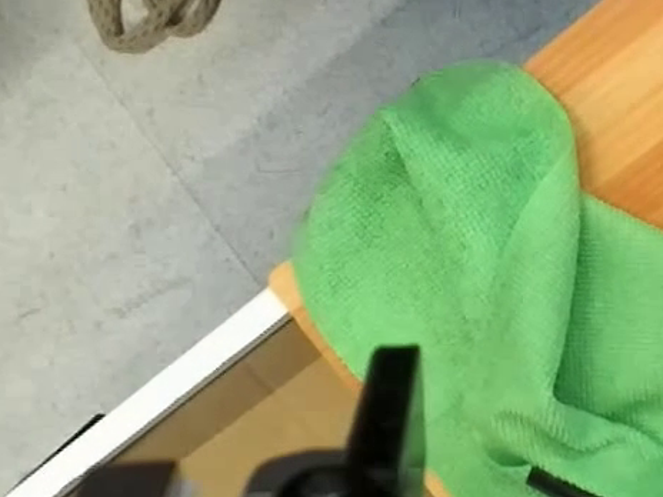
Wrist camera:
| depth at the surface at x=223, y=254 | 105.4 centimetres. |
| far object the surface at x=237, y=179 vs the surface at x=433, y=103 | The surface at x=237, y=179. |
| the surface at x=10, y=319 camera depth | 115.1 centimetres. |
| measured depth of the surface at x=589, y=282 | 33.3 centimetres. |
